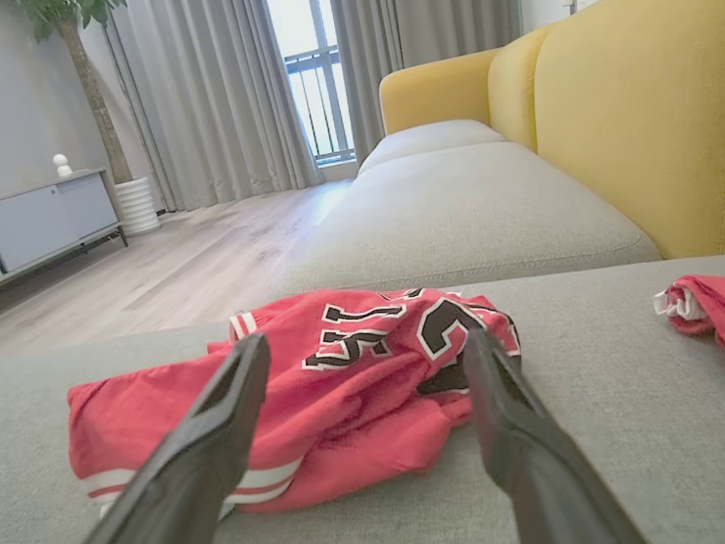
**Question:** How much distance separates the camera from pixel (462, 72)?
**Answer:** 269.3 centimetres

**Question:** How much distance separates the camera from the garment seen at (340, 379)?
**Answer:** 24.7 centimetres

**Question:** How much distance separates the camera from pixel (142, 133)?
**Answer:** 400.3 centimetres

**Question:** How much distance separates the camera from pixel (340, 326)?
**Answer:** 28.3 centimetres

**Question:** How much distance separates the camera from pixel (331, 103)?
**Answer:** 390.8 centimetres

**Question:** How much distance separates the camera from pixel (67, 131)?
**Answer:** 323.7 centimetres

